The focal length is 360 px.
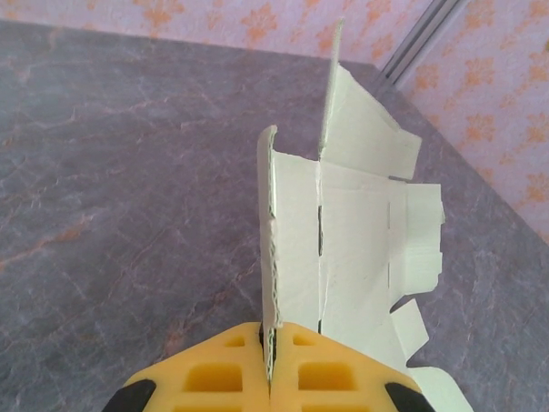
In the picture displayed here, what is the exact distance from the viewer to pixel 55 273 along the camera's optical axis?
213 millimetres

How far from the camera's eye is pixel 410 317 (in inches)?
11.52

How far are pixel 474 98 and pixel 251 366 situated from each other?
0.70 m

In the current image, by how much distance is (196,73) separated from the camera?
16.36 inches

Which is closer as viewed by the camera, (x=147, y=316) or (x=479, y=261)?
(x=147, y=316)

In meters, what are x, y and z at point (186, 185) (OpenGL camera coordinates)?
(-0.075, 0.018, -0.302)

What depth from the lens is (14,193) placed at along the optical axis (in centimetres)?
23.2

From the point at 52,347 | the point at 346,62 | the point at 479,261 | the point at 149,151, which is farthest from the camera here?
the point at 346,62

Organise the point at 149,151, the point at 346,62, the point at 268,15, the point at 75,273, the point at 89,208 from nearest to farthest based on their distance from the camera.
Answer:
the point at 75,273
the point at 89,208
the point at 149,151
the point at 268,15
the point at 346,62

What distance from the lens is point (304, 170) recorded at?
124 millimetres

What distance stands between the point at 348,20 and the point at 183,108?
0.36 meters

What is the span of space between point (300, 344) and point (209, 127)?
31.3cm

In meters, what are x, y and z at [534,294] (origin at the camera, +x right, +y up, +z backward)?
(0.313, -0.106, -0.435)

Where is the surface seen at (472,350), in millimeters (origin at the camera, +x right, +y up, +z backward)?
(181, -132, -327)

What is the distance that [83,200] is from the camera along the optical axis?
0.822 ft

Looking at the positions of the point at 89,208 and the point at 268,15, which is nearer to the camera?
the point at 89,208

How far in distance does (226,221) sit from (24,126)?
0.17m

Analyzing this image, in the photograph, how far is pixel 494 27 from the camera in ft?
1.95

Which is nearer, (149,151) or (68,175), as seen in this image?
(68,175)

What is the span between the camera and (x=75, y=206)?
0.804 feet

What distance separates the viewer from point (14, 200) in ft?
0.75

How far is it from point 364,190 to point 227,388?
0.430 feet

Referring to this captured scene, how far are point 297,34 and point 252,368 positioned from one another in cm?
55.9
